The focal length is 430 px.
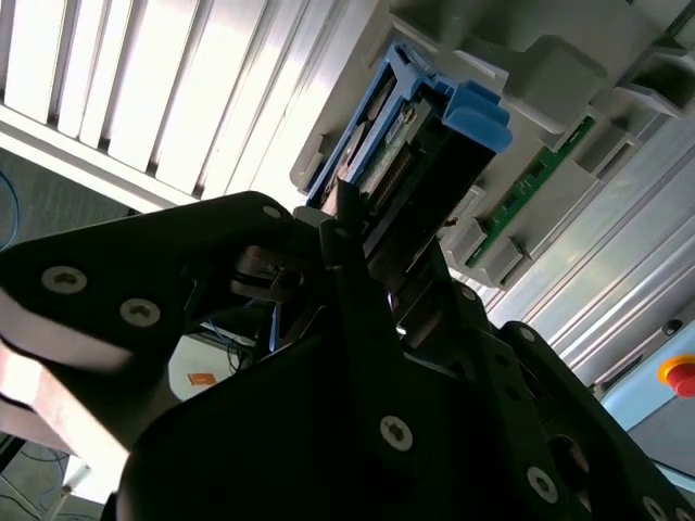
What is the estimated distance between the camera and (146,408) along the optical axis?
0.220 feet

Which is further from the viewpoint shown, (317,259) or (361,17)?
(361,17)

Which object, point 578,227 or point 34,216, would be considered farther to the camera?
point 34,216

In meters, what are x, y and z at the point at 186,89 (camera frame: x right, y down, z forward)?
(-0.117, -0.124, 0.313)

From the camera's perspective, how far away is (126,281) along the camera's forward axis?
0.073 m

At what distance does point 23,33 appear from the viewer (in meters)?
0.298

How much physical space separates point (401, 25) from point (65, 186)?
1310mm

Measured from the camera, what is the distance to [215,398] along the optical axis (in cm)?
6.5

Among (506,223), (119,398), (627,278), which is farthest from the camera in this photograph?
(627,278)

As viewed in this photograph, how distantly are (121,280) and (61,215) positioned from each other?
1.498 m

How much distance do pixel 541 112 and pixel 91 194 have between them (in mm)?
1381

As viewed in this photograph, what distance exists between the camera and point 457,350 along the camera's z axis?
0.342ft

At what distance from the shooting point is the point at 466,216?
339 millimetres

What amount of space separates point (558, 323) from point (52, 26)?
476mm

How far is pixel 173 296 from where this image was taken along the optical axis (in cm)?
7.5

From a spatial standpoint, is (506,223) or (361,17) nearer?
(361,17)

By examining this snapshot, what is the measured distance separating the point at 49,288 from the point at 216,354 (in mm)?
1389

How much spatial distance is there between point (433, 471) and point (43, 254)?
0.239ft

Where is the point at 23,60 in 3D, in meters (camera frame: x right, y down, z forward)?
(-0.233, -0.143, 0.307)

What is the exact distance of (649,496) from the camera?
3.19 inches

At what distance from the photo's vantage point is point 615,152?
0.291 meters

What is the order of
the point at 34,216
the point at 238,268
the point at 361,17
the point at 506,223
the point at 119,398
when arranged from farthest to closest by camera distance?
the point at 34,216 → the point at 506,223 → the point at 361,17 → the point at 238,268 → the point at 119,398

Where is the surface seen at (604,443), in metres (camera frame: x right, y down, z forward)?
(0.056, 0.040, 0.093)
